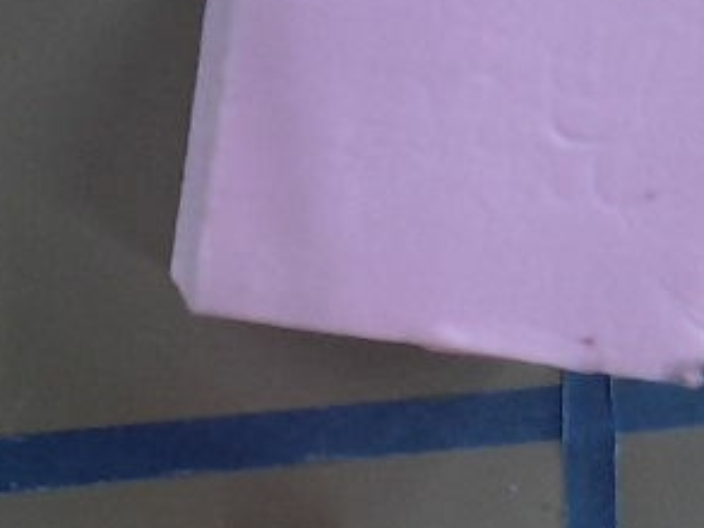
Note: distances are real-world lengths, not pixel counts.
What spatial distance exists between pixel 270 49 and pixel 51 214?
6.6cm

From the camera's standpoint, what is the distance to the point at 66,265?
0.586ft

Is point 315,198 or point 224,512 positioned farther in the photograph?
point 224,512

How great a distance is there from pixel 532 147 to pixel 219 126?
0.036 m

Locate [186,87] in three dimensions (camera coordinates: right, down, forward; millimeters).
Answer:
(-27, -28, 181)

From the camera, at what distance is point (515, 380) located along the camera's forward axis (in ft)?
0.639

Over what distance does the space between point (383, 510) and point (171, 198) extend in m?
0.065

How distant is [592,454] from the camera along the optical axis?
0.198 m

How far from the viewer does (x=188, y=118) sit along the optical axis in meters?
0.181

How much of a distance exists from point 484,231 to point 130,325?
73 millimetres

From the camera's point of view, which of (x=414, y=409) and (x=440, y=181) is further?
(x=414, y=409)

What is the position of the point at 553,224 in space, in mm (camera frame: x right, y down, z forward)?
(23, -4, 133)

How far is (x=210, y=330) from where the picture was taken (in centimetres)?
18.4

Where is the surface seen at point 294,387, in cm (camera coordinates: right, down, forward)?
(-1.0, 2.1, 18.7)

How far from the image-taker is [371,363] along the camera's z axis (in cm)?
18.9

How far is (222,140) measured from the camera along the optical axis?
12.6cm

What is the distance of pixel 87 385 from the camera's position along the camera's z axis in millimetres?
180

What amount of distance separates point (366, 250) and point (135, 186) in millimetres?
63

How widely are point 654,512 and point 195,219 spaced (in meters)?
0.112

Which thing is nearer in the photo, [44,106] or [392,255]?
[392,255]

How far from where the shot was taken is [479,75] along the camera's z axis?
130 mm
